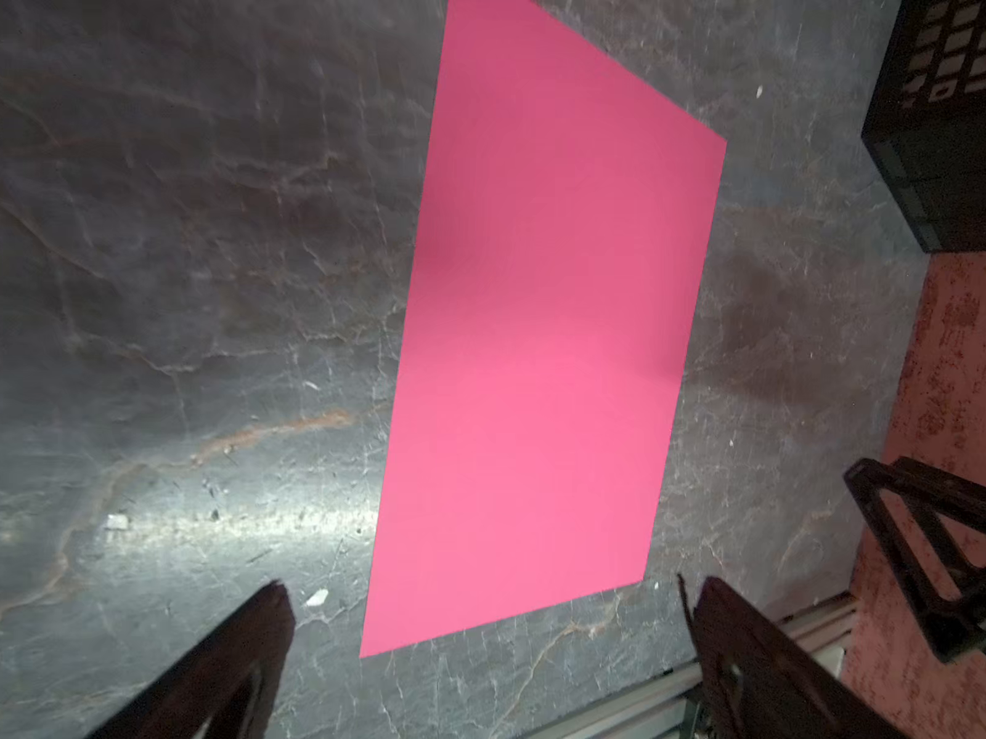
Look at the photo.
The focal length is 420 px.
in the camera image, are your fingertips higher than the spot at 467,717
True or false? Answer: true
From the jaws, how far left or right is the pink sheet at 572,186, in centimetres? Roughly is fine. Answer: 4 centimetres right
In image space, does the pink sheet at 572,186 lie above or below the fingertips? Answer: above
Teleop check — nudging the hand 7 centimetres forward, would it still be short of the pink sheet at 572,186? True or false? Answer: true
